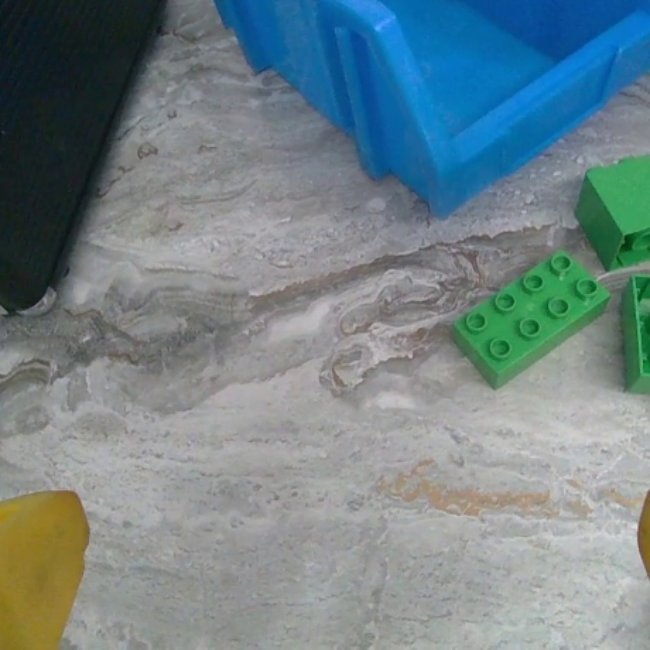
### Find the blue tray at (452, 74) in the image. Is the black case at (16, 62) to the right or left of it?
left

### If the robot picked up the small green brick at (506, 332), would it need to carry it left or right to reach the black case at (16, 62)?
left

### On screen, must the small green brick at (506, 332) move down or up to reach the blue tray at (452, 74)?
up

